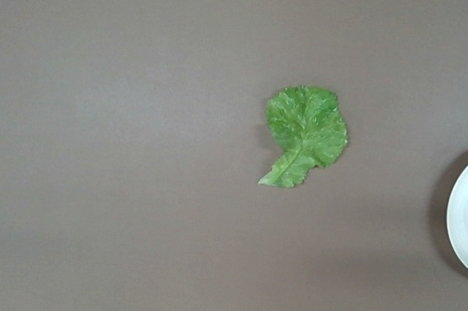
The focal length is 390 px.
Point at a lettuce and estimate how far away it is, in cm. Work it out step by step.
Location: (306, 123)
Opposite edges: (300, 183), (310, 86)
Size in pixels = sqrt((310 - 300)^2 + (183 - 86)^2) = 98 px
Actual size: about 14.4 cm
Depth = focal length * actual size / size in pixels = 390 * 14.4 / 98 = 57.3 cm
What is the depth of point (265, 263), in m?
0.623
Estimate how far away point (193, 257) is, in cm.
62.5
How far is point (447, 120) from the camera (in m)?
0.583
